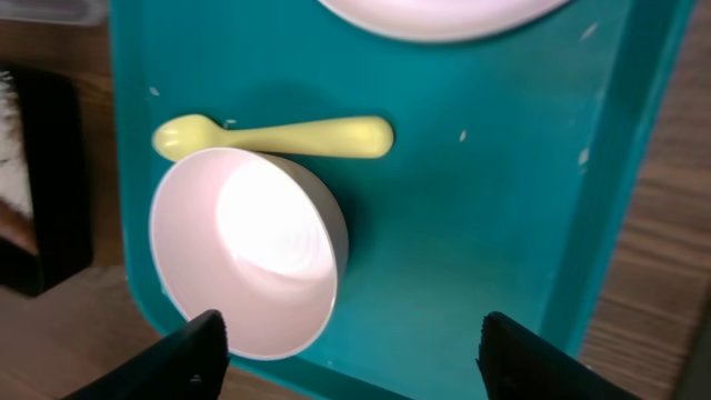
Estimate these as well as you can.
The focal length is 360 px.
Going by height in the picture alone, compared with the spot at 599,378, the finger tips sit higher.
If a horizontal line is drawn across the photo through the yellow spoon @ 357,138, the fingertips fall below it.
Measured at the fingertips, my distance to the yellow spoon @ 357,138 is 0.123 meters.
